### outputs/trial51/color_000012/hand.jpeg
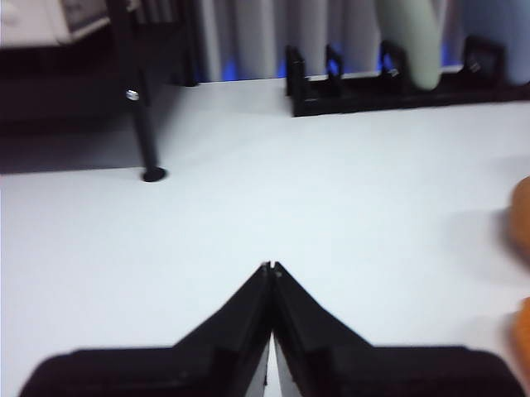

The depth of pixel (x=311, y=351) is 2.8 inches.
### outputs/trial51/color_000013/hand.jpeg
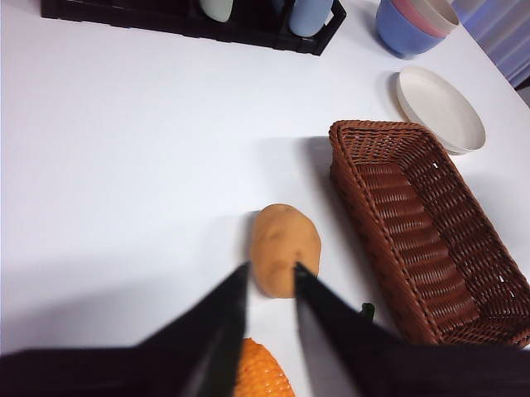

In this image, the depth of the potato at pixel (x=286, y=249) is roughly 12.6 inches.
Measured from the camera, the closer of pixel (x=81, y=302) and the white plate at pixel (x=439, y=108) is pixel (x=81, y=302).
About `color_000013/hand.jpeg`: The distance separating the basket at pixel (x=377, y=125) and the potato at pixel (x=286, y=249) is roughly 8.2 inches.
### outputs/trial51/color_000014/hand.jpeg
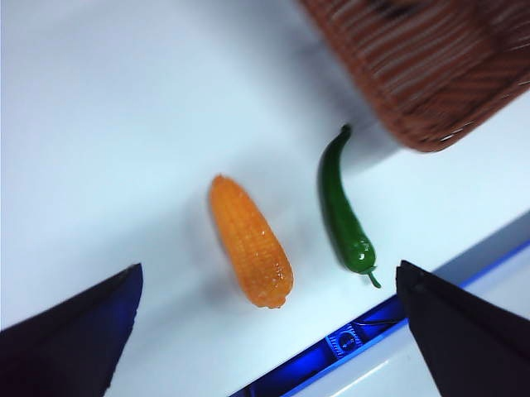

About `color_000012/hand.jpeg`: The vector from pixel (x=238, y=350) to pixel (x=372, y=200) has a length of 12.0 inches.
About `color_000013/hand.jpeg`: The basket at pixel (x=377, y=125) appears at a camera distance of 17.3 inches.
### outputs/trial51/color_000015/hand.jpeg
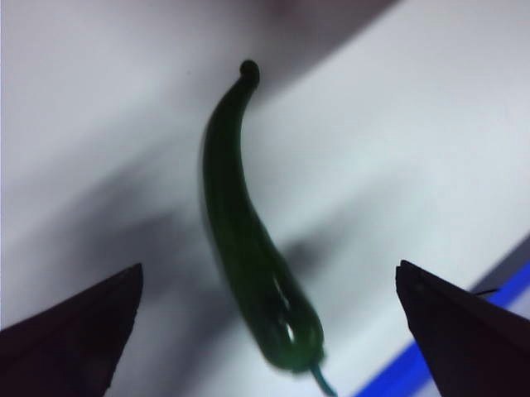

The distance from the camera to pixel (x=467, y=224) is 9.2 inches.
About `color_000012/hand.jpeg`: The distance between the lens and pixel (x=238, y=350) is 2.9 inches.
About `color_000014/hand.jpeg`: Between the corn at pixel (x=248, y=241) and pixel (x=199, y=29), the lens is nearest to the corn at pixel (x=248, y=241).
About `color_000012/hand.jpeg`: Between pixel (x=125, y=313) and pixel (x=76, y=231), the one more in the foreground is pixel (x=125, y=313).
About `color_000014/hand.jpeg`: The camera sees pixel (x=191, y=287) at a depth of 14.1 inches.
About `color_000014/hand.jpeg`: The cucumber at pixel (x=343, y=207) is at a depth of 14.2 inches.
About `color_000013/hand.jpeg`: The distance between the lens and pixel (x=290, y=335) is 13.8 inches.
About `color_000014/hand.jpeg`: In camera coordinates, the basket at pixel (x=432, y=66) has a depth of 15.7 inches.
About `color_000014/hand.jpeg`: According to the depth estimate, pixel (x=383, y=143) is 16.4 inches from the camera.
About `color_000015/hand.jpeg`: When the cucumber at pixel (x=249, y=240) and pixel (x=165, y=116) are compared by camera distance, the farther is pixel (x=165, y=116).
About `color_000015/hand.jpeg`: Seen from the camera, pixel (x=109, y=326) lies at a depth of 4.2 inches.
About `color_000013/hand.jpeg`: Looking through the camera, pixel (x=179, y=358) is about 2.9 inches away.
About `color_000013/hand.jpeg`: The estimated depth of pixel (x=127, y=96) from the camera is 16.2 inches.
